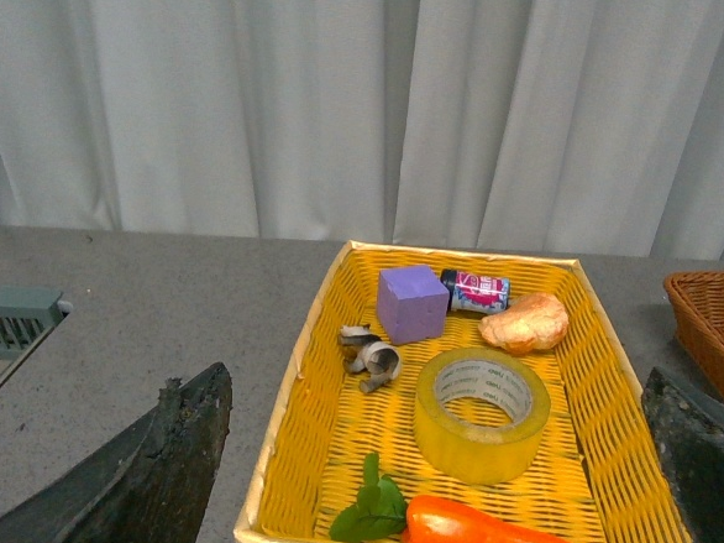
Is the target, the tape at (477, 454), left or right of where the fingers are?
right
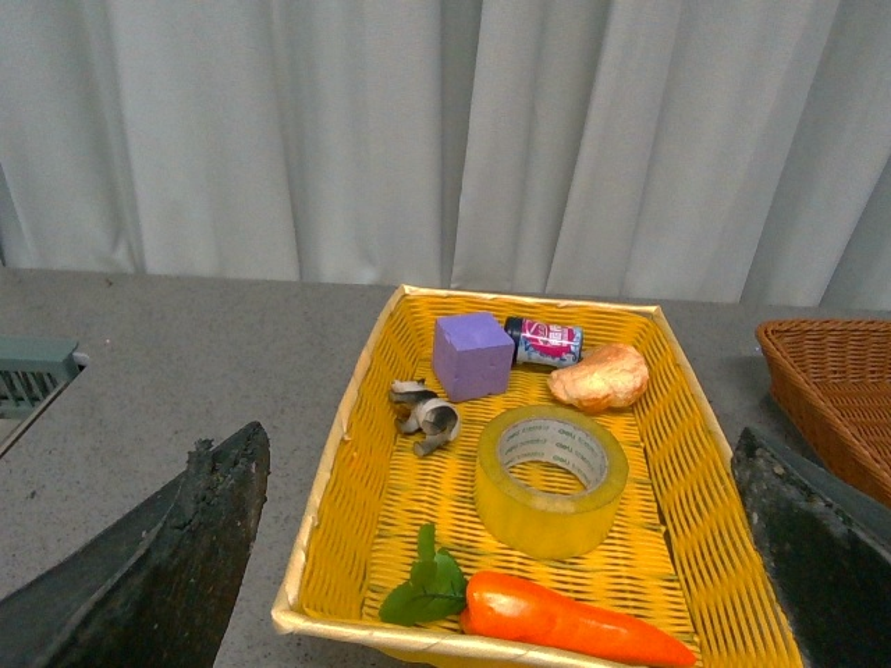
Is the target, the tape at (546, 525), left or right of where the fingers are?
right
